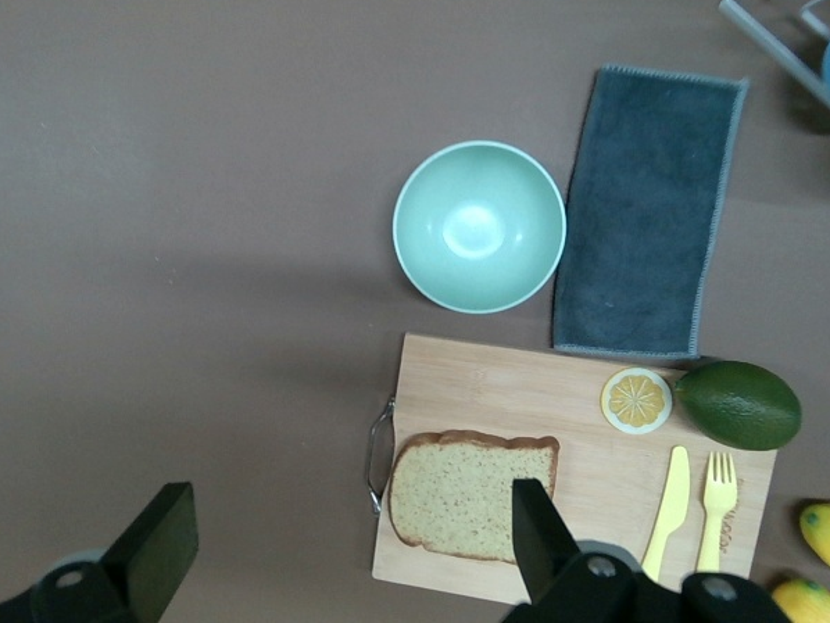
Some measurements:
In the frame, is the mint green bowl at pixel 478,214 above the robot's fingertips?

Yes.

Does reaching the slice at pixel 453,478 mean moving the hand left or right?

The side of the gripper that the slice at pixel 453,478 is on is the right.

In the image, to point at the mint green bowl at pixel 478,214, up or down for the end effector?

In the wrist camera frame, the gripper points at the mint green bowl by going up.

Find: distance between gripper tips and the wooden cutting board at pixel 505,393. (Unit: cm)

The wooden cutting board sits 33.0 centimetres from the gripper's fingertips.

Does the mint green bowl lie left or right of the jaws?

Relative to the end effector, the mint green bowl falls on the right.

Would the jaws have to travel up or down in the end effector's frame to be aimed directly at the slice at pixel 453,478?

For pointing at the slice at pixel 453,478, the required vertical shift in the gripper frame is down.

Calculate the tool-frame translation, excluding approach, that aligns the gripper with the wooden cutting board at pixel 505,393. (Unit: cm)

In the end effector's frame, pointing the fingers straight at the wooden cutting board at pixel 505,393 calls for a shift of 11.5 centimetres right and 6.5 centimetres down.

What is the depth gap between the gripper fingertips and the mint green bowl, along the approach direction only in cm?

Along where the gripper points, the separation between its tips and the mint green bowl is 30.5 centimetres.

